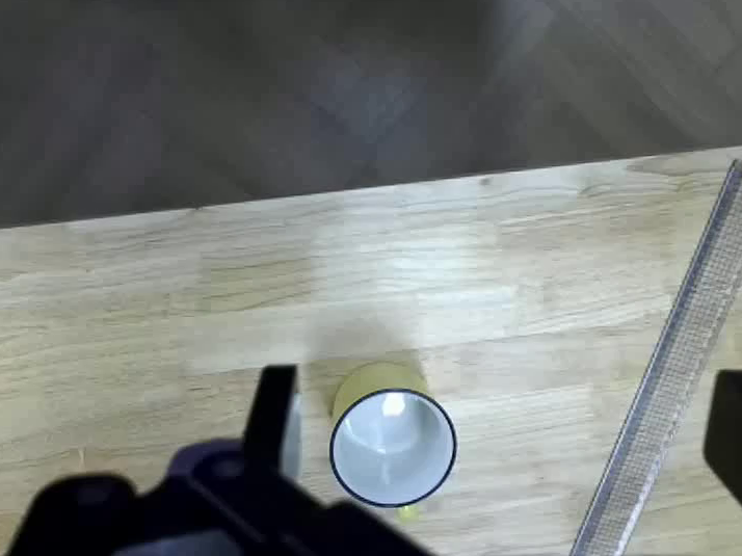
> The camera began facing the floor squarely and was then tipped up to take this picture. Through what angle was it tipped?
Around 13°
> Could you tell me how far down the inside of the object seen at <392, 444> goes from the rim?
Around 8 cm
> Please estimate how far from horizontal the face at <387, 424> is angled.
Around 2°
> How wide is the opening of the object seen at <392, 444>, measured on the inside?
Around 9 cm
